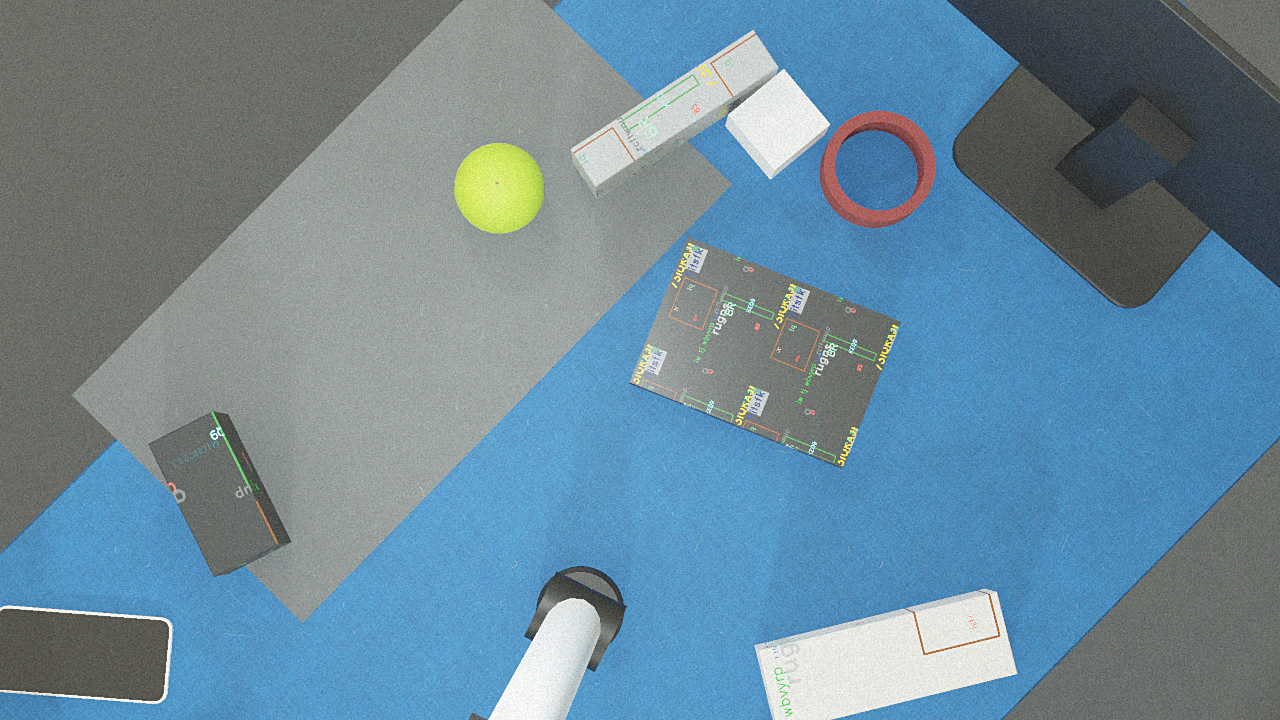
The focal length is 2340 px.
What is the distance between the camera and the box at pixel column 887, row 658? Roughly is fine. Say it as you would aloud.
one hundred ninety-five centimetres

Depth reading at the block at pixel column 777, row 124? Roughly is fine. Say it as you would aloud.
one hundred ninety-eight centimetres

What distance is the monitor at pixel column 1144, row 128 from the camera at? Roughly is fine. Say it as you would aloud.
one hundred seventy-six centimetres

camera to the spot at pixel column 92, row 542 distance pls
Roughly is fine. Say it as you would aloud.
two hundred two centimetres

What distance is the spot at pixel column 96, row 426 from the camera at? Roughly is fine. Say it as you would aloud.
two hundred ninety-one centimetres

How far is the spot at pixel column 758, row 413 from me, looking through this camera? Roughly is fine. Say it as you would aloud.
two hundred centimetres

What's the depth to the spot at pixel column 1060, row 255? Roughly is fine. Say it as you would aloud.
two hundred three centimetres

